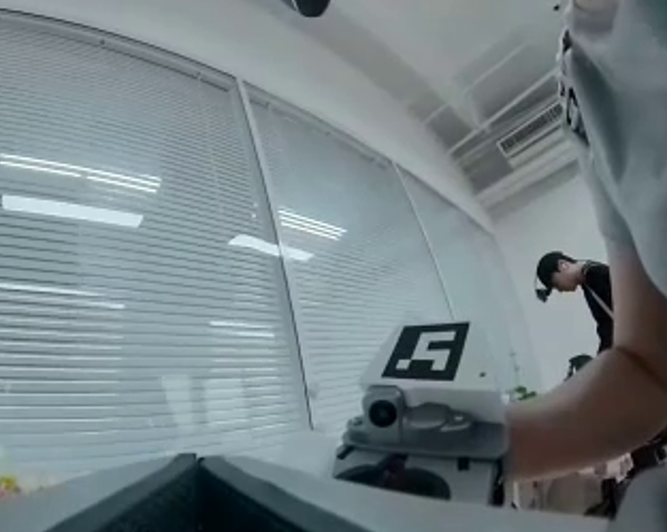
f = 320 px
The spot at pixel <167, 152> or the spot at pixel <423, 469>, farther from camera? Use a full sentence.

Between the spot at pixel <167, 152> and the spot at pixel <423, 469>, the more distant from the lens is the spot at pixel <167, 152>.

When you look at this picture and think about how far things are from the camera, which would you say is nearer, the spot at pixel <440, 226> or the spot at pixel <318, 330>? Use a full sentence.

Looking at the spot at pixel <440, 226> and the spot at pixel <318, 330>, what sits nearer the lens is the spot at pixel <318, 330>.

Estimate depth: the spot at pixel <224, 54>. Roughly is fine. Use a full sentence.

The spot at pixel <224, 54> lies at roughly 1.3 meters from the camera.

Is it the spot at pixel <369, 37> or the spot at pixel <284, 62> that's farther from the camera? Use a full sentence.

Between the spot at pixel <284, 62> and the spot at pixel <369, 37>, the one that lies farther from the camera is the spot at pixel <369, 37>.

